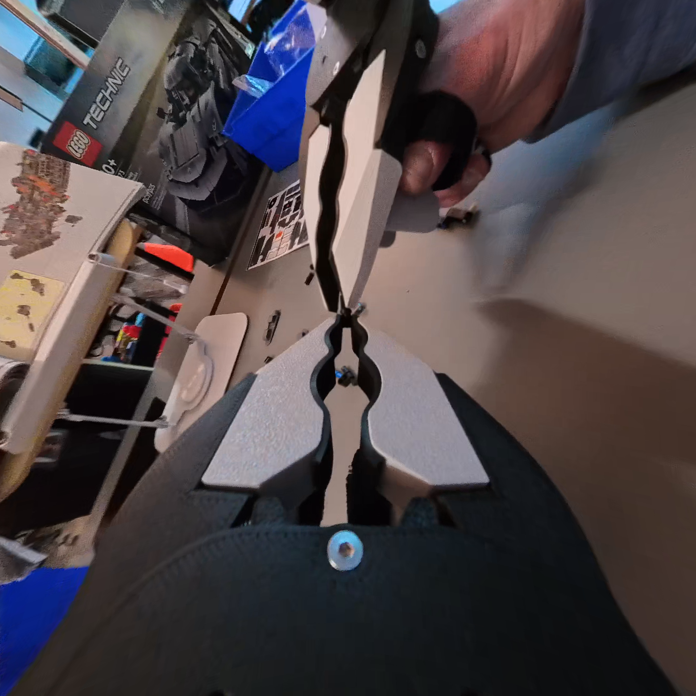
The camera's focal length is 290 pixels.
Q1. What's the depth of point x=297, y=8 in this frame in mm? Just the number.
A1. 458

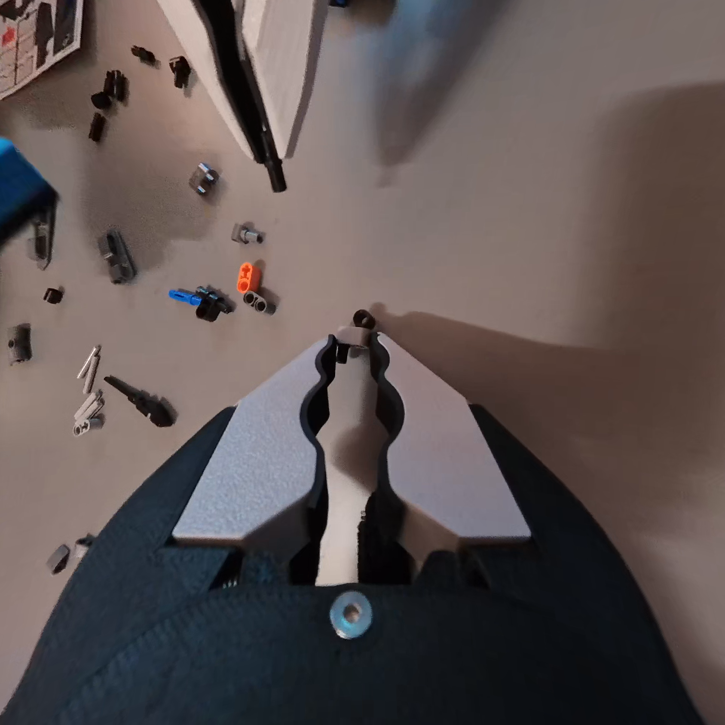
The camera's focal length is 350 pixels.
Q2. What's the depth of point x=154, y=460 in this frame in mm? Just the number.
A2. 192

